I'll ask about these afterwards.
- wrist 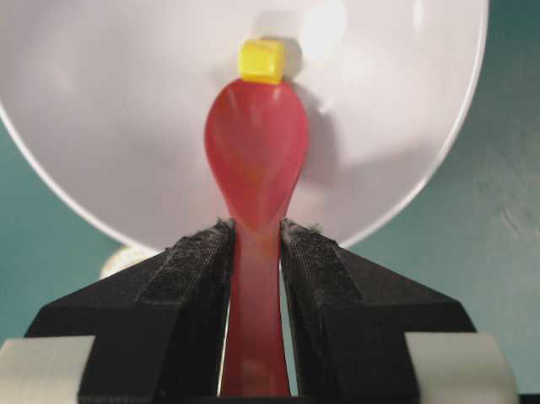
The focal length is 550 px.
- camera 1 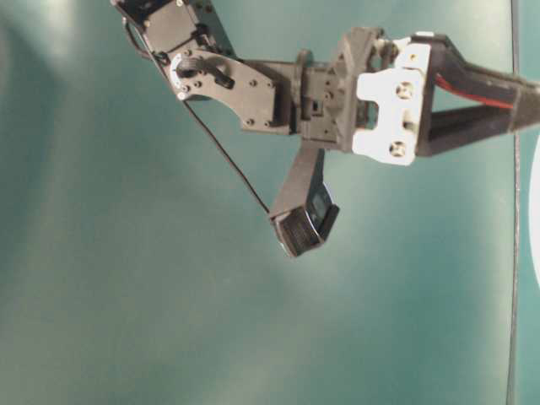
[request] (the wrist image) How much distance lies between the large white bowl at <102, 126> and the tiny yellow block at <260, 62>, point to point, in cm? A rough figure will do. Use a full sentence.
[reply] The 3D distance between the large white bowl at <102, 126> and the tiny yellow block at <260, 62> comes to 6 centimetres.
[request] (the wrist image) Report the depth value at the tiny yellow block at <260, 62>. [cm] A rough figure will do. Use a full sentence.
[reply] The tiny yellow block at <260, 62> is at a depth of 20 centimetres.
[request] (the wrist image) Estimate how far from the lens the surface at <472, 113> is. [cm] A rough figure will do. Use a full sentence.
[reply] The estimated depth of the surface at <472, 113> from the camera is 22 centimetres.
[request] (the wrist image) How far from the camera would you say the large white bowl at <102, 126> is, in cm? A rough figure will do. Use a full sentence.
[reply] The large white bowl at <102, 126> lies at roughly 20 centimetres from the camera.
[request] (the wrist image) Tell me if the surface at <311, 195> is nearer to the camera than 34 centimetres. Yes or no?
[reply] yes
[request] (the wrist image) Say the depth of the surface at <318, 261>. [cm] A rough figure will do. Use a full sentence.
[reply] Seen from the camera, the surface at <318, 261> lies at a depth of 11 centimetres.
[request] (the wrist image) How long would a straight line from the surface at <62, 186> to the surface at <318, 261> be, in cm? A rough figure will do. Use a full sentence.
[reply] Measured in 3D, the distance from the surface at <62, 186> to the surface at <318, 261> is 11 centimetres.
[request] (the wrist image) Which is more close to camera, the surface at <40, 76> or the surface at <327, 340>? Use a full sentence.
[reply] For the surface at <40, 76> versus the surface at <327, 340>, closer to the camera is the surface at <327, 340>.
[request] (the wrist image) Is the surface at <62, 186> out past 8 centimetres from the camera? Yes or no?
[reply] yes
